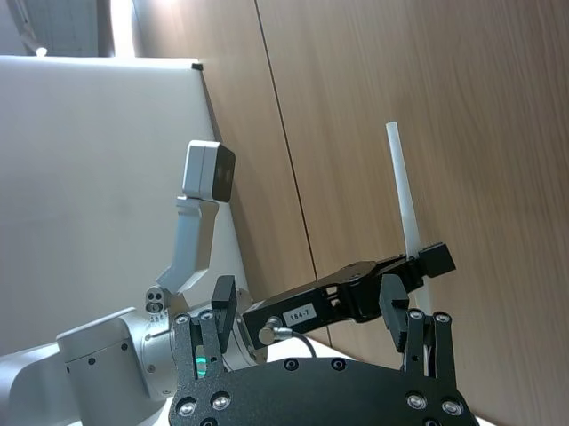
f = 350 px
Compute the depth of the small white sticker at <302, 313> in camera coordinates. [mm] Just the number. 238
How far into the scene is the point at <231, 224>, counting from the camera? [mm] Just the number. 877
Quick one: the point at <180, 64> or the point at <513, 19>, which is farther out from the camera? point at <180, 64>
